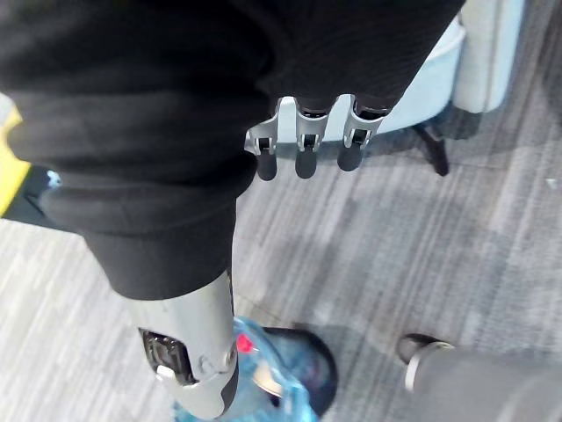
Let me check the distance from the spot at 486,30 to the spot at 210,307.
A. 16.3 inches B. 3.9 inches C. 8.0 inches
A. 16.3 inches
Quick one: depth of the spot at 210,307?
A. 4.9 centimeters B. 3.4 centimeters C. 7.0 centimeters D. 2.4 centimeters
C. 7.0 centimeters
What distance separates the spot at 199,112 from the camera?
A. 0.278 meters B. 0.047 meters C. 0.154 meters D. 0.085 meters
B. 0.047 meters
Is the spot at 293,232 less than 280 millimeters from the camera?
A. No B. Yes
A. No
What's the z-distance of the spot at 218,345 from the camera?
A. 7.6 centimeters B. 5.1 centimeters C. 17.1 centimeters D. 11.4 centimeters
A. 7.6 centimeters
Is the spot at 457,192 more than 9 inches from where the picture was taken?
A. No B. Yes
B. Yes
